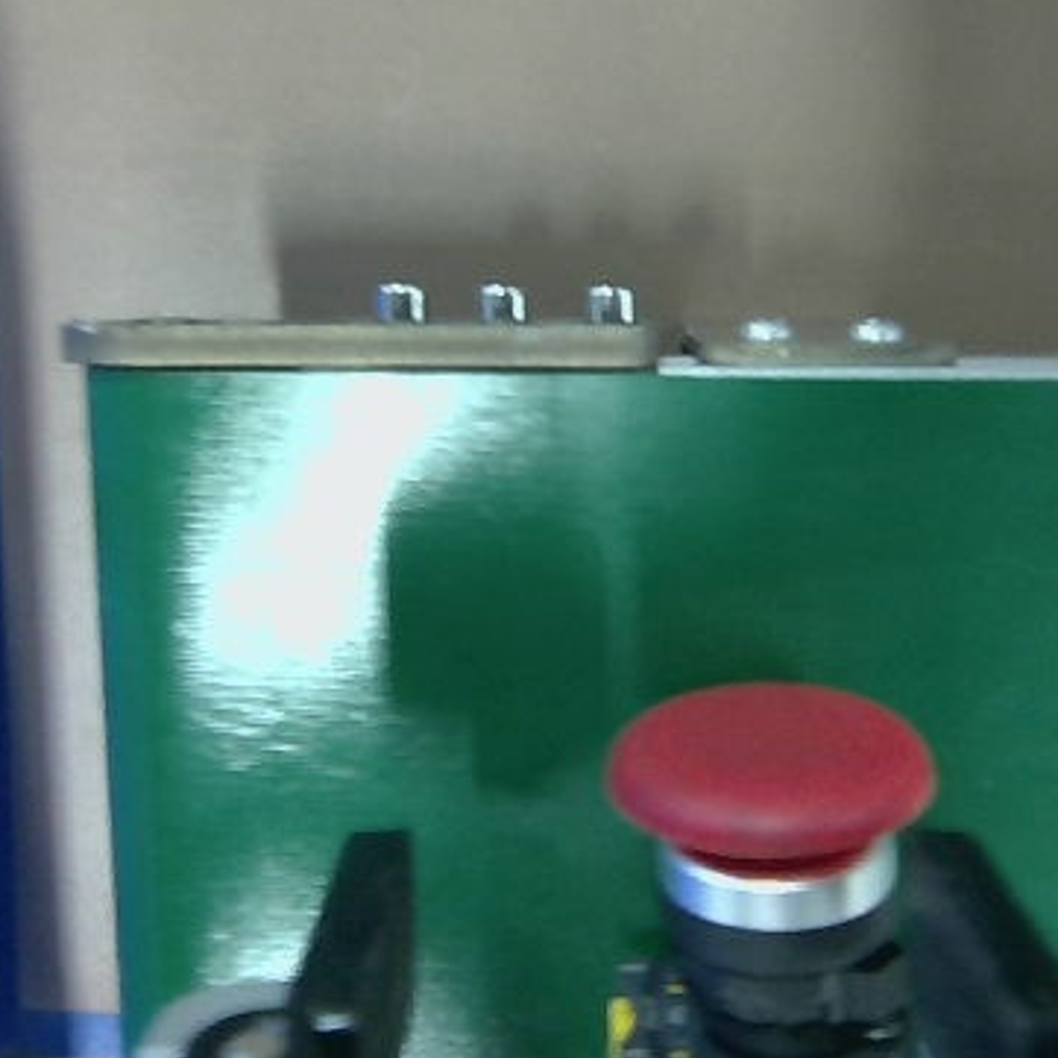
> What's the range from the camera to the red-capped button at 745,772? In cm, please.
16.8 cm, roughly.
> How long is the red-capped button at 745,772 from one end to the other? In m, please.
It's 0.040 m long.
